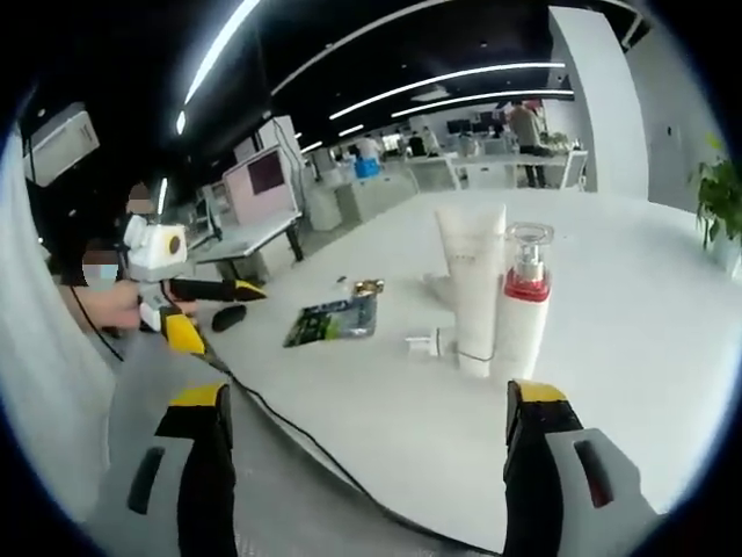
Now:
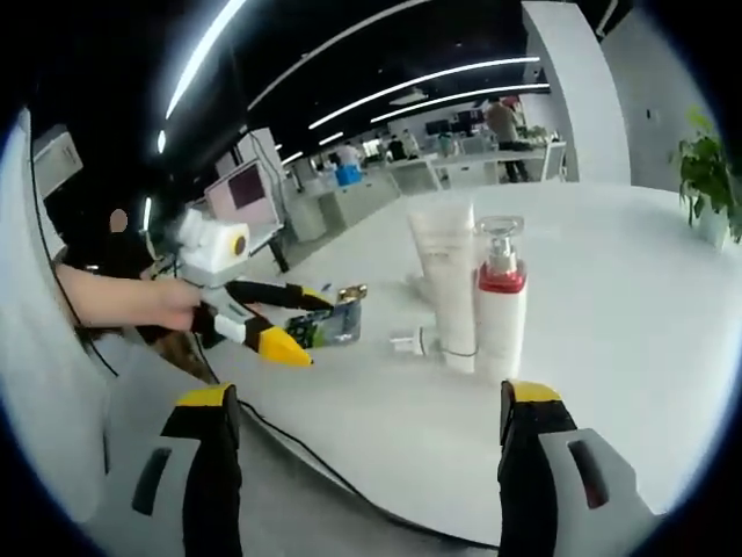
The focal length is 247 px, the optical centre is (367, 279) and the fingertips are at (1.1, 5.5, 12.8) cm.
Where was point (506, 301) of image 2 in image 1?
[529, 308]
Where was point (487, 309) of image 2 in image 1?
[509, 315]
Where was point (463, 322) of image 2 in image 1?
[483, 325]
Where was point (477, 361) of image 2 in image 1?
[492, 365]
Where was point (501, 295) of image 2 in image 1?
[525, 302]
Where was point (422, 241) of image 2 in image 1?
[450, 243]
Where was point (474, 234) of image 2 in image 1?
[504, 240]
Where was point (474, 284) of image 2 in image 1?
[499, 290]
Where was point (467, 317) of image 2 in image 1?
[488, 321]
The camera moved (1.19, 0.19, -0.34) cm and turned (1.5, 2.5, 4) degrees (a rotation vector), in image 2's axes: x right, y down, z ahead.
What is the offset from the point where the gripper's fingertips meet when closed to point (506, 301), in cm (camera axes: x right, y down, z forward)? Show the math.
Match in image 1: (529, 308)
Lens distortion: too large to triangulate
Depth by eye ≈ 16.5 cm
Right of the camera ≈ 10.5 cm
Down from the camera ≈ 1.6 cm
From the fingertips = (right, down, depth) - fingertips = (10.5, 1.6, 16.5) - (1.1, 5.5, 12.8) = (9.4, -3.9, 3.7) cm
Between the fingers? no
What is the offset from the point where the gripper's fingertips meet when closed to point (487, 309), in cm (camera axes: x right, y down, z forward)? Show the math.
Match in image 1: (509, 315)
Lens distortion: too large to triangulate
Depth by eye ≈ 18.2 cm
Right of the camera ≈ 9.7 cm
Down from the camera ≈ 2.4 cm
From the fingertips = (right, down, depth) - fingertips = (9.7, 2.4, 18.2) - (1.1, 5.5, 12.8) = (8.6, -3.1, 5.4) cm
Between the fingers? no
